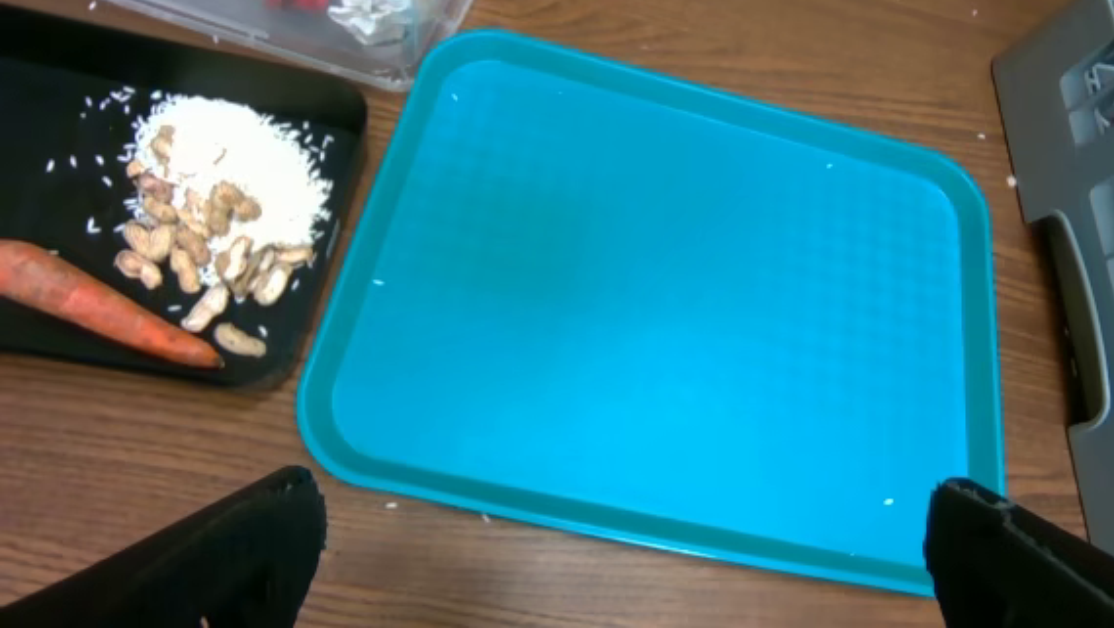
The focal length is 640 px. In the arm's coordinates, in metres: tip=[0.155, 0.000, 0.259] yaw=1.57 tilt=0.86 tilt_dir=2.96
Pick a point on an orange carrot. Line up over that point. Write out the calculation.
Orange carrot: pixel (45, 284)
Spot straight below the gripper: (522, 522)
Error right in the image ≈ -0.236 m
Error up in the image ≈ 0.104 m
Image right, in the arm's axes = (cos(yaw), sin(yaw)) = (cos(1.57), sin(1.57)) = (0.001, 1.000)
Image up, in the arm's axes = (-sin(yaw), cos(yaw)) = (-1.000, 0.001)
Move = error right × image right + error up × image up = -0.236 × (0.001, 1.000) + 0.104 × (-1.000, 0.001) = (-0.104, -0.236) m
New position = tip + move = (0.155, 0.000) + (-0.104, -0.236) = (0.051, -0.236) m
Distance to move = √((-0.104)² + (-0.236)²) = 0.258 m
Lined up before moving (within 0.02 m)? 0.258 ≥ 0.02, so no
